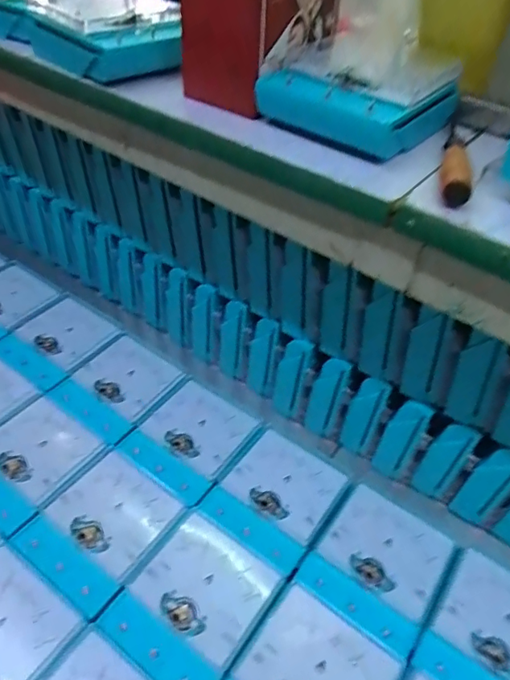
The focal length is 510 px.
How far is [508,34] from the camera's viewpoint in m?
0.379

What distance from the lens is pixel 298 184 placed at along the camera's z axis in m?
0.321

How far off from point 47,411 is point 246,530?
0.767ft

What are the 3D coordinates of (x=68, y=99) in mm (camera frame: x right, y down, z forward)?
(-154, -199, 419)

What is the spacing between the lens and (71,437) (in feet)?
1.608

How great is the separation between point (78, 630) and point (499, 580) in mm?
332

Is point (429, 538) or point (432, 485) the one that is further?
point (432, 485)

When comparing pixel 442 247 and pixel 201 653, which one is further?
pixel 201 653

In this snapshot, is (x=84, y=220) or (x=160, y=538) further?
(x=84, y=220)

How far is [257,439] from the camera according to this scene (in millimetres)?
501

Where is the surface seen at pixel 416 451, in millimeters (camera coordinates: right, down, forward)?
(153, 106, 483)

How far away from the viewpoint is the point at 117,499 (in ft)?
1.461

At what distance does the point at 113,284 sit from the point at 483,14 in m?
0.488

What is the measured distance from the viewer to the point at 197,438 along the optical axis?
0.497 m

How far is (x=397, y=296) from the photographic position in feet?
1.326

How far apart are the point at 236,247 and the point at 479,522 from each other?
351 mm

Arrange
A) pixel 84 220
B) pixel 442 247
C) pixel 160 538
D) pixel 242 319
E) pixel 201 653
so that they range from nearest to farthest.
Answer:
1. pixel 442 247
2. pixel 201 653
3. pixel 160 538
4. pixel 242 319
5. pixel 84 220

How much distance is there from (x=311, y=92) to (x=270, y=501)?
1.091 ft

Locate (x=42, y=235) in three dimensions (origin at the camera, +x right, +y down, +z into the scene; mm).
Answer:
(-308, -151, 736)

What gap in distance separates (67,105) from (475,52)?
32.9 centimetres

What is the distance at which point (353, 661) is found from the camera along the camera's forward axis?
1.207 ft

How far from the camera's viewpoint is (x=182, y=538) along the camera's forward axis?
42.3cm

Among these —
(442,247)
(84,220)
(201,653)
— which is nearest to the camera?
(442,247)
